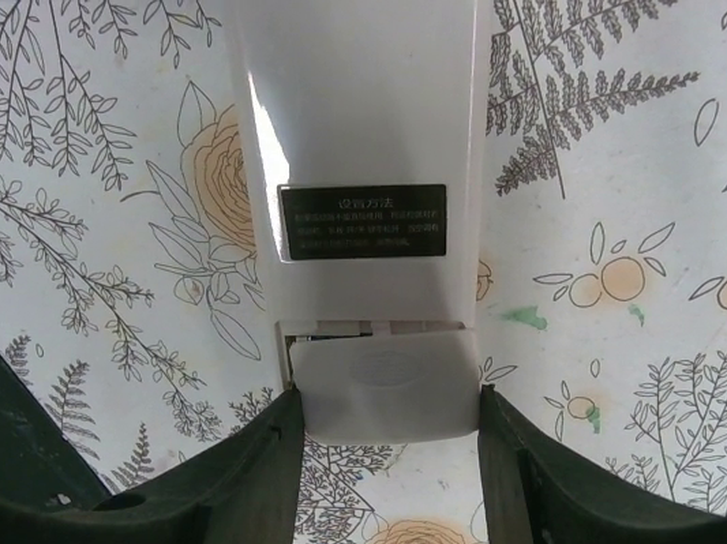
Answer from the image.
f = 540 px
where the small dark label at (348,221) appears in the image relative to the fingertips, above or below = Above
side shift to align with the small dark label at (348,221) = Left 0.4 inches
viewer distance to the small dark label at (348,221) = 4.6 inches
